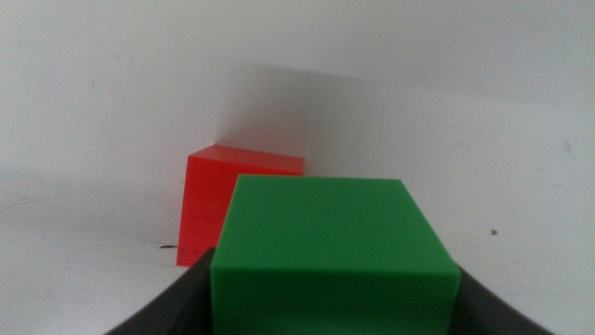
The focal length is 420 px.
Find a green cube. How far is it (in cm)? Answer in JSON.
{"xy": [333, 265], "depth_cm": 8.2}
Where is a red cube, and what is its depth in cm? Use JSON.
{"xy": [218, 163], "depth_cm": 17.5}
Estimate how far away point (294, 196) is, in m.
0.11
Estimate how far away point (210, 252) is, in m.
0.11
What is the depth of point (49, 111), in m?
0.22
